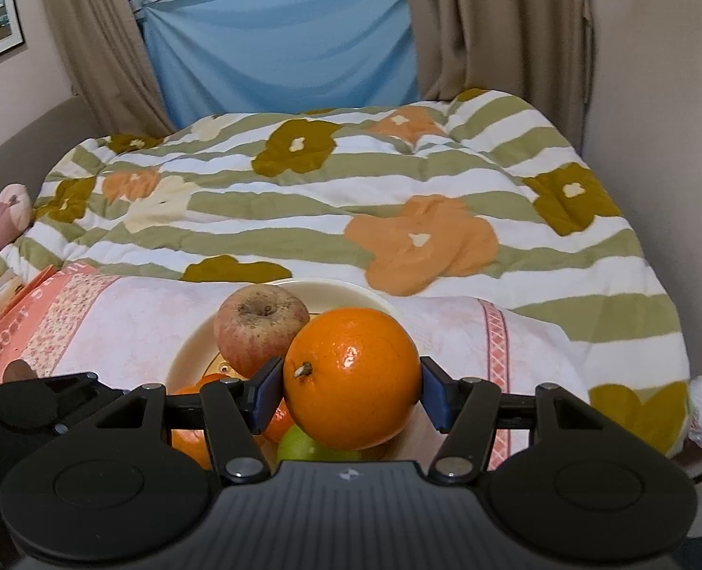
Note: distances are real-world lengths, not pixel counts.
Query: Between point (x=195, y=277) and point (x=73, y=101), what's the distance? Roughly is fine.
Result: 1351 mm
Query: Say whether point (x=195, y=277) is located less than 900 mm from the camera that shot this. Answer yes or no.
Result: yes
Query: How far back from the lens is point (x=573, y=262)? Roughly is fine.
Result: 516 mm
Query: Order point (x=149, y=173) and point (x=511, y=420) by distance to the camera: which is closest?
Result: point (x=511, y=420)
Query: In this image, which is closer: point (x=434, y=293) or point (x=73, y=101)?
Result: point (x=434, y=293)
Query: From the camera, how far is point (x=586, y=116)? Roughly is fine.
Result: 983 mm
